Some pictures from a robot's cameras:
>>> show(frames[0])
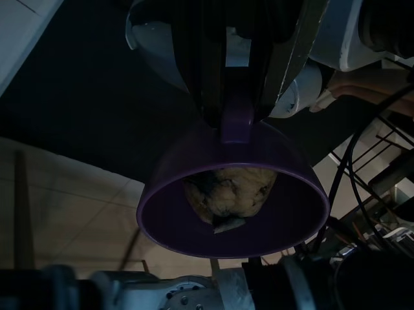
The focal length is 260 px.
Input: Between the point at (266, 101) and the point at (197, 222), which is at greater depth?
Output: point at (197, 222)
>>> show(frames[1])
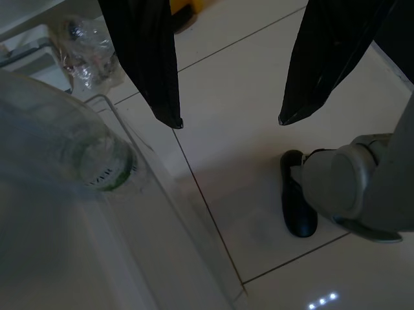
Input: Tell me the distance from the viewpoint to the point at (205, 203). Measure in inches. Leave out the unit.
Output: 25.6
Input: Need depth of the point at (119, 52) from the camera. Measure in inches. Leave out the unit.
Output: 3.0
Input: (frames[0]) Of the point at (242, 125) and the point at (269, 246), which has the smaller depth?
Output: point at (242, 125)
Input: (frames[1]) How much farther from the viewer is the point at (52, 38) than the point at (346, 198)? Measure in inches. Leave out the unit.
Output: 17.0
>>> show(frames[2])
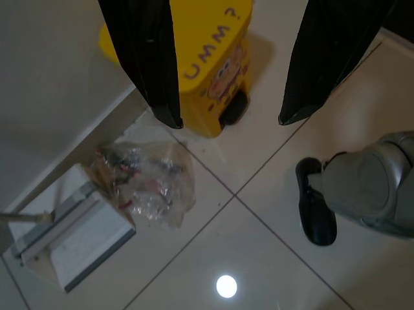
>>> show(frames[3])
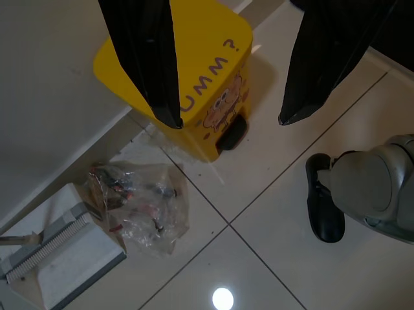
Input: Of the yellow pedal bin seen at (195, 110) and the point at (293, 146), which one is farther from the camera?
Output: point at (293, 146)
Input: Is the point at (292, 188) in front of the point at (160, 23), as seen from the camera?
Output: No
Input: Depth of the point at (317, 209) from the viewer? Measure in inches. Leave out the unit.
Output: 22.6
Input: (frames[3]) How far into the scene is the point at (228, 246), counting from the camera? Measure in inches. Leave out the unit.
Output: 24.1
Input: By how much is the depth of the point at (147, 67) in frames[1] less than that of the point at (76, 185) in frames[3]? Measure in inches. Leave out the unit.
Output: 22.9
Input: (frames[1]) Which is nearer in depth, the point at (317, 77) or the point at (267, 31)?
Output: point at (317, 77)
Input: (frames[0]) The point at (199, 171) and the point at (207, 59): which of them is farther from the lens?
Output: point at (199, 171)
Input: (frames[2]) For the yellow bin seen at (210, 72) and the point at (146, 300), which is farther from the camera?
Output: point at (146, 300)
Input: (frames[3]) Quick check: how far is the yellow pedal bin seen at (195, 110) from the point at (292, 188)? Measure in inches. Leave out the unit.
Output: 14.1
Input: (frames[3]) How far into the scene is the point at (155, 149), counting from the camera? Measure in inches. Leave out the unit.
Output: 27.6
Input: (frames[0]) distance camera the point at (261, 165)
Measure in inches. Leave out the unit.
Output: 3.4
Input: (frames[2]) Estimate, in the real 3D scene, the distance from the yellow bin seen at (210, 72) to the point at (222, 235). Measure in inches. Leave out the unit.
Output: 15.3
